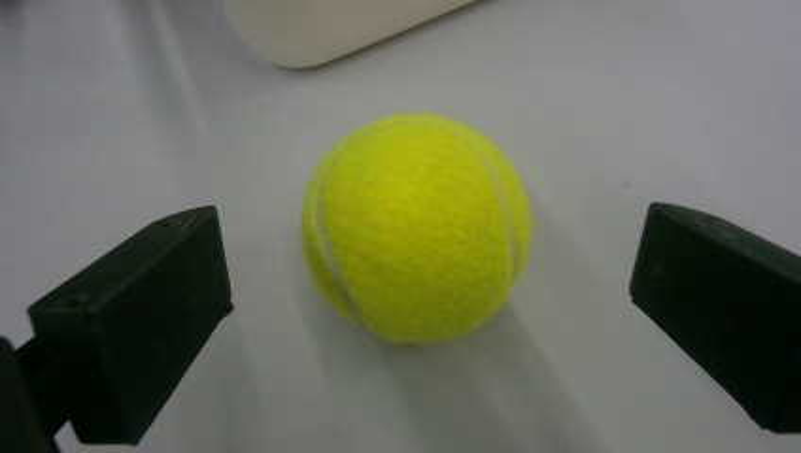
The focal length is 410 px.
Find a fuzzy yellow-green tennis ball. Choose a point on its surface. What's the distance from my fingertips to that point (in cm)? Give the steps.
Where the fingertips would meet: at (432, 250), depth ≈ 11.2 cm
Fuzzy yellow-green tennis ball: at (418, 218), depth ≈ 9.5 cm
Ahead = object depth - fingertip depth = 9.5 - 11.2 = -1.7 cm
Right of the fingertips ≈ -0.5 cm
Down from the fingertips ≈ -0.8 cm
Total distance = sqrt(ahead^2 + right^2 + down^2) = sqrt((-1.7)^2 + (-0.5)^2 + (-0.8)^2) = 1.9 cm
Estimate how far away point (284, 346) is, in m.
0.144
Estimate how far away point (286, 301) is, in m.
0.153
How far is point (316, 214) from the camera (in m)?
0.106
